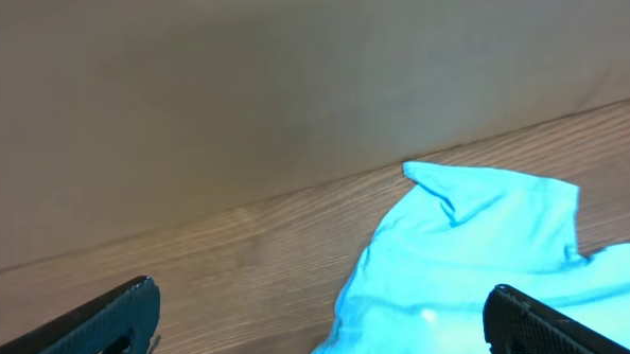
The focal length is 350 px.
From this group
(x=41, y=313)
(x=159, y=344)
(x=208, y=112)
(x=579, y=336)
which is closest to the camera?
(x=579, y=336)

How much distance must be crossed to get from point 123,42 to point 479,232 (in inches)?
15.07

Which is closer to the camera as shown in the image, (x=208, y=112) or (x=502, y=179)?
(x=208, y=112)

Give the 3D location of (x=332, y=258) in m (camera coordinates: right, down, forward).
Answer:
(0.021, 0.097, 0.413)

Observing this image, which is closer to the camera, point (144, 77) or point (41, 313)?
point (144, 77)

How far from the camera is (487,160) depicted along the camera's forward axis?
42.4cm

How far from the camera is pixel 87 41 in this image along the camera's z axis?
188 millimetres

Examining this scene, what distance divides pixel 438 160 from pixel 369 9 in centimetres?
27.1

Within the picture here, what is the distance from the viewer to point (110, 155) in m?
0.292

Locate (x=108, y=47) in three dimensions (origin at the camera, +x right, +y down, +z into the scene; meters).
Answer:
(-0.116, -0.073, 0.195)

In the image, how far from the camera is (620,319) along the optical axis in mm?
331

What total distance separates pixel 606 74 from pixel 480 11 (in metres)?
0.227

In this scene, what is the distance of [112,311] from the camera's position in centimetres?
7.7

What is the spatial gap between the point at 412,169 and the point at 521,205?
0.434 feet

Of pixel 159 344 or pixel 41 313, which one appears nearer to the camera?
pixel 159 344

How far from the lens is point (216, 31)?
0.201 m

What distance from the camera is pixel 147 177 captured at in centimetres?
34.2

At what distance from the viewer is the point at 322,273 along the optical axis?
40.7 cm

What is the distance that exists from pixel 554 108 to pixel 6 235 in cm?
64.7

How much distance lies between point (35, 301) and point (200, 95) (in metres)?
0.425

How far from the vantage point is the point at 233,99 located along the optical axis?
0.858 ft

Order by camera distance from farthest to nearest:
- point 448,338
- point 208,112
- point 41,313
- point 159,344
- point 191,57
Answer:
point 41,313
point 159,344
point 448,338
point 208,112
point 191,57

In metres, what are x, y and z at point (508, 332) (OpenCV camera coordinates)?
(0.048, 0.038, 0.083)
